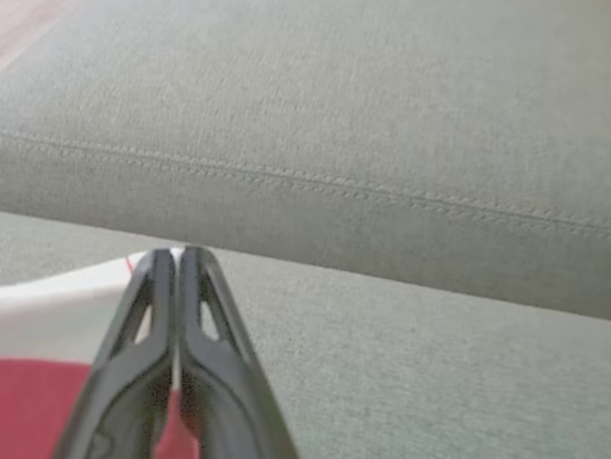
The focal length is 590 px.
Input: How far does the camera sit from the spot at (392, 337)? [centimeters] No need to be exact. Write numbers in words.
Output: Twenty-five centimetres.
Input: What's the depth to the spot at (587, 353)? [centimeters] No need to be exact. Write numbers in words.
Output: Twenty-six centimetres.
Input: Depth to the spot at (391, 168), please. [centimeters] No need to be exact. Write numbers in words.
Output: Thirty-nine centimetres.
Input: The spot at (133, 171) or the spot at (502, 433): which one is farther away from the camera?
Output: The spot at (133, 171).
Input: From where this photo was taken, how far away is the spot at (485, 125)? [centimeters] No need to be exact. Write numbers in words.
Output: Forty-two centimetres.
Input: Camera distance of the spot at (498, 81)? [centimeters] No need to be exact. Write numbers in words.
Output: Forty-five centimetres.
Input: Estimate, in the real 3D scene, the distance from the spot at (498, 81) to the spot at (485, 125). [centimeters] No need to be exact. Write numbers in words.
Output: Six centimetres.
